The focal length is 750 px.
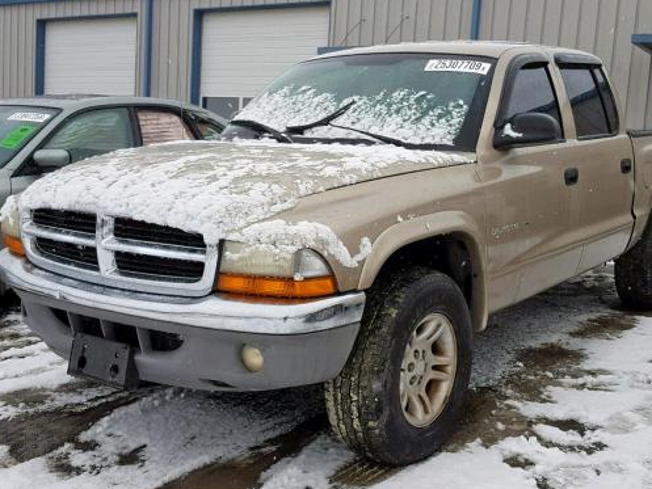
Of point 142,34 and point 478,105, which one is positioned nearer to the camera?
point 478,105

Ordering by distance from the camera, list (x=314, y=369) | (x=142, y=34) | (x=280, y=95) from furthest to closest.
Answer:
(x=142, y=34), (x=280, y=95), (x=314, y=369)

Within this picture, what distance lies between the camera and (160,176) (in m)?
2.99

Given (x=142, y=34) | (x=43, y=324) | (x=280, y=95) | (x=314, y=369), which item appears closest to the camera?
(x=314, y=369)

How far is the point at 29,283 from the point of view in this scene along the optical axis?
3105mm

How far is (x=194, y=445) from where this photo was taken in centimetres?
323

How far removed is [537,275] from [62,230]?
2.36 meters

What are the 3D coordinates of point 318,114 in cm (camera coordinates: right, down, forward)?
(-4, -67, 386)

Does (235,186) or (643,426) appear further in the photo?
(643,426)

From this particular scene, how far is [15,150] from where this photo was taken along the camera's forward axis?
5126 mm

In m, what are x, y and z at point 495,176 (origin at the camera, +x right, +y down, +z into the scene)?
(0.79, -0.32, 3.51)

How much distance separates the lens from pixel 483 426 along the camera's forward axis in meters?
3.45

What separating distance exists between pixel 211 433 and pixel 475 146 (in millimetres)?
1766

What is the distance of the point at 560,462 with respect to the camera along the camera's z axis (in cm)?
307

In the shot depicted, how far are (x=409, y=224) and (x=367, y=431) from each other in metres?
0.79

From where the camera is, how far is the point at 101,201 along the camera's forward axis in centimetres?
287

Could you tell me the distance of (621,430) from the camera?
11.2ft

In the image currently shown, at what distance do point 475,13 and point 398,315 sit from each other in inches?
502

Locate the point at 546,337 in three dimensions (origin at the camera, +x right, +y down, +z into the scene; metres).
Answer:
(1.44, 0.61, 4.96)

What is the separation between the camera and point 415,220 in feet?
9.64

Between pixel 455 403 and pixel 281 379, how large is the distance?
0.97 m

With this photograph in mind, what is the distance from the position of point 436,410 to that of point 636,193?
8.94 ft

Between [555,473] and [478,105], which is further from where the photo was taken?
[478,105]
